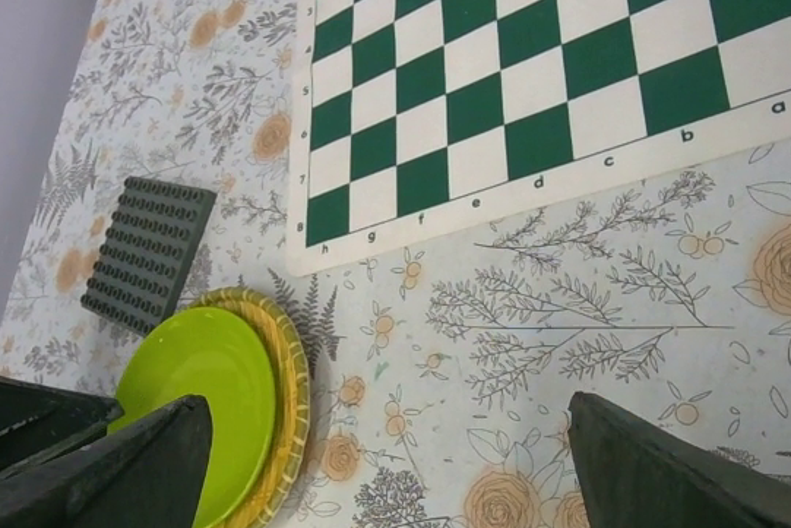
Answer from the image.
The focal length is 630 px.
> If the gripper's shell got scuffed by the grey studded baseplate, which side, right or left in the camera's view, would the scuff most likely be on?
left
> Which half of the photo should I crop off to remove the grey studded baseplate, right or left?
left
